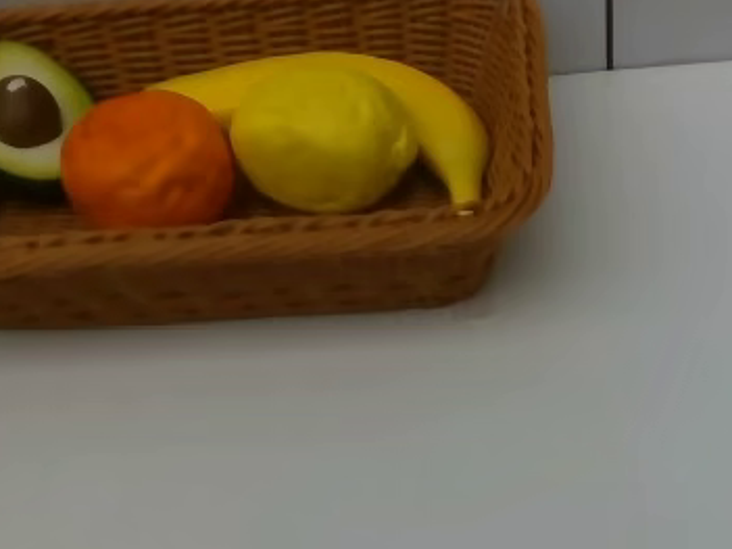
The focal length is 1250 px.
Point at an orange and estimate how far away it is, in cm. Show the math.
Location: (147, 159)
Endpoints: (61, 158), (232, 158)
Size in the image = 232 − 61 = 171 px
True size ≈ 7.3 cm
Depth = focal length × true size ÷ size in the image = 1250 × 7.3 ÷ 171 = 53.4 cm
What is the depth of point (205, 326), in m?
0.562
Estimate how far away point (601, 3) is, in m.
0.643
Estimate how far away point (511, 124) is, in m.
0.555
